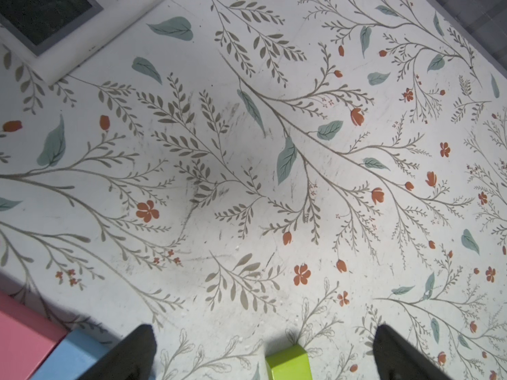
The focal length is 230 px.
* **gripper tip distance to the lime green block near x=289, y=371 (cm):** 9.8
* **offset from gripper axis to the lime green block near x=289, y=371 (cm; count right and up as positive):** [1.9, -8.9]
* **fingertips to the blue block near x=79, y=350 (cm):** 11.5
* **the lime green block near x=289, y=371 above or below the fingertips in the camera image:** below
